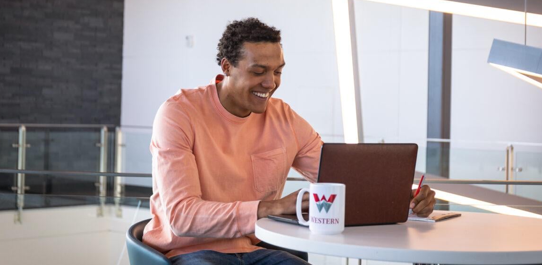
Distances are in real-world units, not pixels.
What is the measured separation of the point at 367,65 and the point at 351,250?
7.48 metres

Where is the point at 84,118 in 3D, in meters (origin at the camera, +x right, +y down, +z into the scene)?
(-2.96, -0.23, 10.01)

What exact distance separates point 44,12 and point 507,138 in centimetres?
678

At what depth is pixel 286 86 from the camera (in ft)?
29.8

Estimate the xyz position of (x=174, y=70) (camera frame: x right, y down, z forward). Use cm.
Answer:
(-153, -99, 1004)

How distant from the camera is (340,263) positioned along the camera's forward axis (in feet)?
8.16

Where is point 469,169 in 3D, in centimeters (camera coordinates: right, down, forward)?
(197, 37, 627)

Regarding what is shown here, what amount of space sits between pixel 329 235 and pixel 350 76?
201cm

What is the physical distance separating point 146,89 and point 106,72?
0.70 metres

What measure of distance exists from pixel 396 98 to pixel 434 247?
7.31m

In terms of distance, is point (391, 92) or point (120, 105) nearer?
point (391, 92)

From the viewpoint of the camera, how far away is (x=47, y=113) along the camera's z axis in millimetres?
9558

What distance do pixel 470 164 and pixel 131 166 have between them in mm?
3869

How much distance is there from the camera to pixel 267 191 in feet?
5.81

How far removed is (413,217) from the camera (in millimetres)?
1581

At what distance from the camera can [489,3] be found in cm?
256

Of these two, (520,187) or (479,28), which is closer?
(520,187)

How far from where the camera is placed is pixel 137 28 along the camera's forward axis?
1040 centimetres

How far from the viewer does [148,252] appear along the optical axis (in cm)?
154

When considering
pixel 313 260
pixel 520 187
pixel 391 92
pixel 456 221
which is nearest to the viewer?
pixel 456 221

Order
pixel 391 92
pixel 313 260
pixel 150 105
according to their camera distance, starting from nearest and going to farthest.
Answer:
pixel 313 260 < pixel 391 92 < pixel 150 105

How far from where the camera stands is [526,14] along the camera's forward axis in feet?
9.06

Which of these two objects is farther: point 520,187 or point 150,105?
point 150,105
